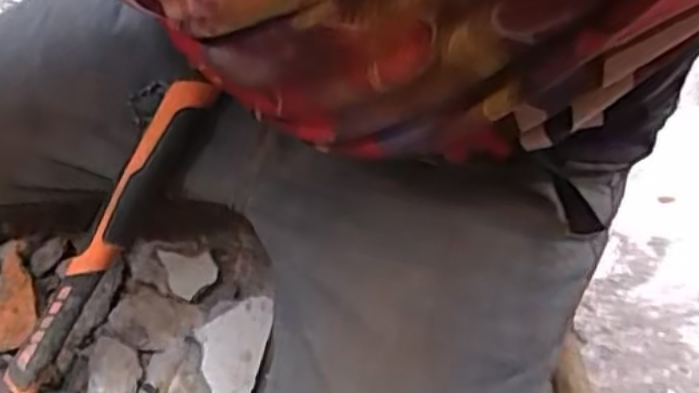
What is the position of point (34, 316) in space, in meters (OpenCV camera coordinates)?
(-0.267, 0.102, 0.654)

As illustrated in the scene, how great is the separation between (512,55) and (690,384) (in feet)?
1.941

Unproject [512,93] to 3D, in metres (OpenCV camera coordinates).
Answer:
(0.062, -0.041, 0.323)

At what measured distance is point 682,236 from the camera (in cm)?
85.0

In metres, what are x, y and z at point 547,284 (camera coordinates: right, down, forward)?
(0.118, 0.052, 0.525)

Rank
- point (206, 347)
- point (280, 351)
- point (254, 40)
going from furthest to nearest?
point (206, 347) → point (280, 351) → point (254, 40)

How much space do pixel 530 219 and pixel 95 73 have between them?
1.023 ft

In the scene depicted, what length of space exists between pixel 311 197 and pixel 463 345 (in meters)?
0.132

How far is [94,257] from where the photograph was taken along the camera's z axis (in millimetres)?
579

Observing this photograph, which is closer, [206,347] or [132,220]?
[132,220]

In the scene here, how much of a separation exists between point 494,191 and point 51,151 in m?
0.309

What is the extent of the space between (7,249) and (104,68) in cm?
22.9

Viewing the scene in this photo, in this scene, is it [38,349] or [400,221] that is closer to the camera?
[400,221]

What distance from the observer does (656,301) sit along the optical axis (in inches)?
32.56

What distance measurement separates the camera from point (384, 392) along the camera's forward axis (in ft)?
1.685

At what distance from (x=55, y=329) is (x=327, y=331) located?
0.218m

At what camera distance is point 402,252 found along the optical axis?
525mm

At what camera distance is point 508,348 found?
0.511 m

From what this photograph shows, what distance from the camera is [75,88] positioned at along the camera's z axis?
0.557 m

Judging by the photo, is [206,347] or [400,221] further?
[206,347]

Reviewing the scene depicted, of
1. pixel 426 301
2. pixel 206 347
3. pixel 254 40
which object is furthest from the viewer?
pixel 206 347

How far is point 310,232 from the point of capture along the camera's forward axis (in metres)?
0.539

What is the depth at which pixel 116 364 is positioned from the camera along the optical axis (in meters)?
0.676
